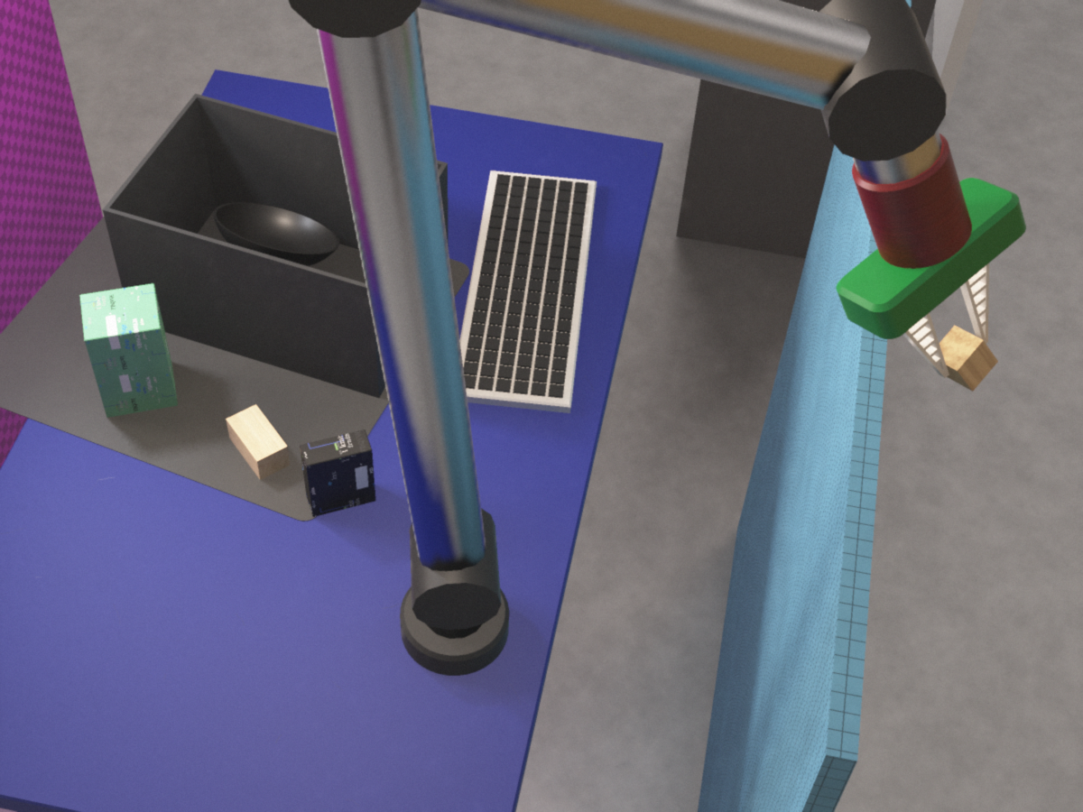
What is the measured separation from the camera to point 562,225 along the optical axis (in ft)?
5.825

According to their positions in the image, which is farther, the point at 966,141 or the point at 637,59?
the point at 966,141

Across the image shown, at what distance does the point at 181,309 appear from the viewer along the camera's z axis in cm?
162.1

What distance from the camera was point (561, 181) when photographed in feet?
5.980

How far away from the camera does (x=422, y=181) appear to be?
964 millimetres

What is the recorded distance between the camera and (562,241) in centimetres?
175.8

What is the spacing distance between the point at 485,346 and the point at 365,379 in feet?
0.458

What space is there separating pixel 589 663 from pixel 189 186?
1026 mm

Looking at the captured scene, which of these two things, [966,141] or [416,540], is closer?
[416,540]

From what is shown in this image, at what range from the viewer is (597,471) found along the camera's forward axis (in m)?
2.576

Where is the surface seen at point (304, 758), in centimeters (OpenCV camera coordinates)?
(-21.3, 31.7, 135.3)

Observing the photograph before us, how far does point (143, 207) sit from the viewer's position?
1.615 m

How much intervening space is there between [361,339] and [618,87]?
1.820 metres

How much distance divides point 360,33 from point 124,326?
74.0 centimetres

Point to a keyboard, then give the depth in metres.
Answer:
(527, 291), 1.709 metres

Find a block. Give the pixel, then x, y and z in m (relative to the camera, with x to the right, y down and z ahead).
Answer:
(258, 442), at (-0.288, 0.037, 1.533)

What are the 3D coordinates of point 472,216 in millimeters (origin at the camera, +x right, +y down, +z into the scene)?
(-83, -227, 1802)

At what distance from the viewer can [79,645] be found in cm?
141.5

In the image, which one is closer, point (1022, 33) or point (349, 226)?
point (349, 226)
